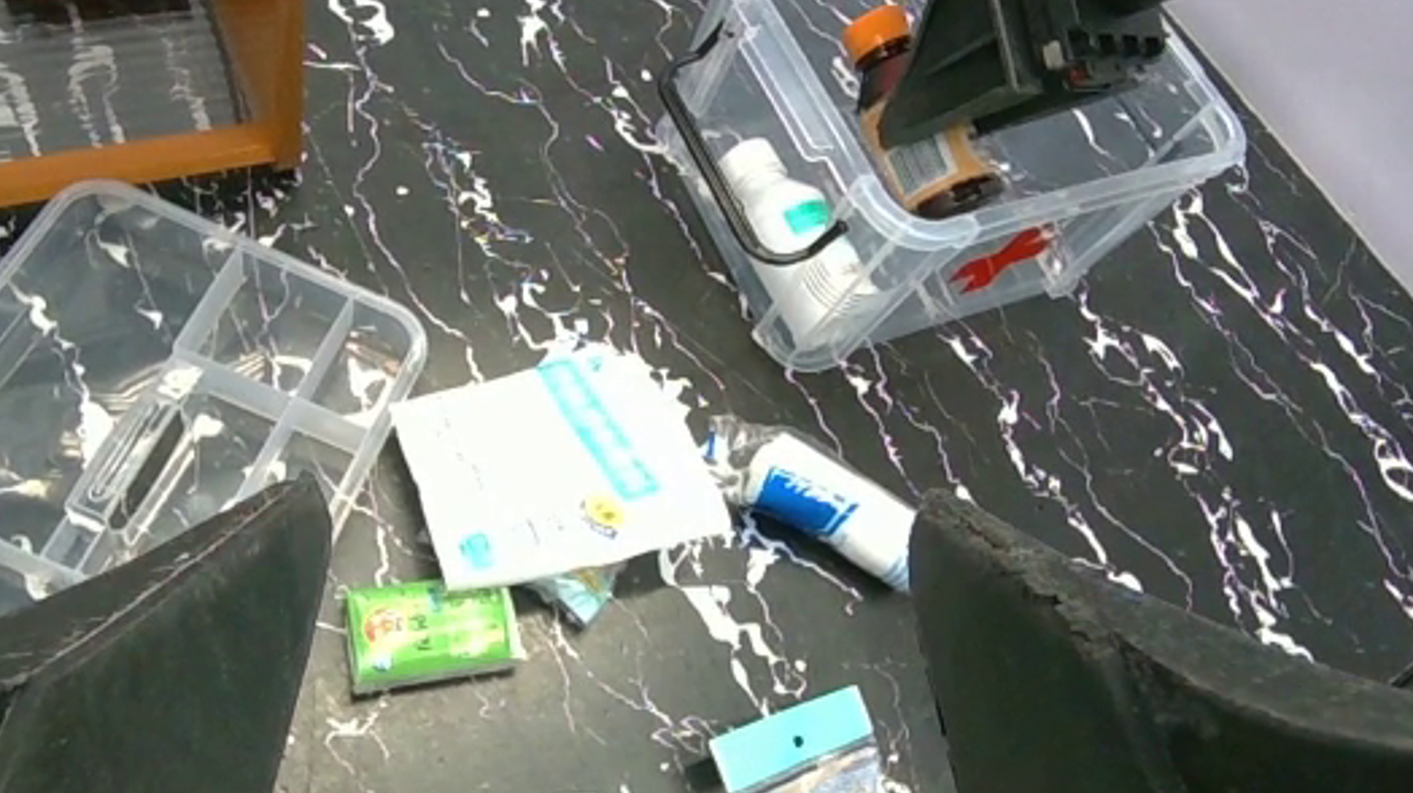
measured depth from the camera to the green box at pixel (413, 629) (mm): 374
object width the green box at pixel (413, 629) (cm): 3.5
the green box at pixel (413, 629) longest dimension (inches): 2.3
